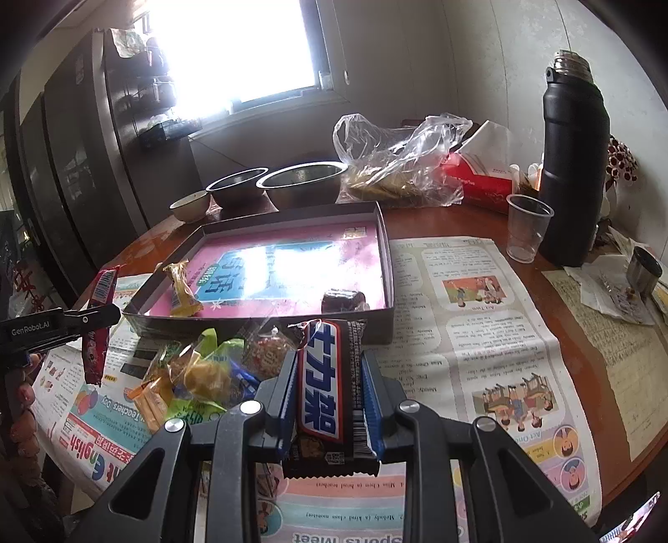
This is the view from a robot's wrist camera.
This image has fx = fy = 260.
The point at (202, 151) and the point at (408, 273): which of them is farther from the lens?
the point at (202, 151)
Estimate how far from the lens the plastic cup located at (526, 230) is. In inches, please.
9.3 inches
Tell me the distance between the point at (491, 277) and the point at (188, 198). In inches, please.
27.9 inches
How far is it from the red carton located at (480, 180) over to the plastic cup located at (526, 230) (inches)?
7.2 inches
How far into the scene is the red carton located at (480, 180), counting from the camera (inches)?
14.5 inches
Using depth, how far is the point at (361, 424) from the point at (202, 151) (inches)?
62.3 inches
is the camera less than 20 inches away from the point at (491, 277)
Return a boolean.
true
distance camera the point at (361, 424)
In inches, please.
3.6 inches
